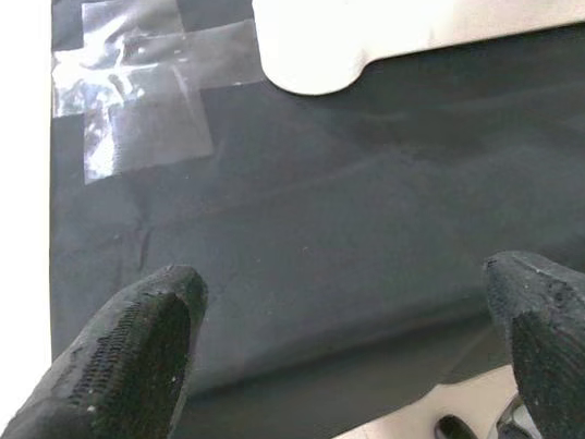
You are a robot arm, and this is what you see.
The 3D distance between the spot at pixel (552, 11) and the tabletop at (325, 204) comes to 15.9cm.
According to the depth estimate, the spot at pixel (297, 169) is 18.4cm from the camera.
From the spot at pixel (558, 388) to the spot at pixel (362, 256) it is 9.5cm.
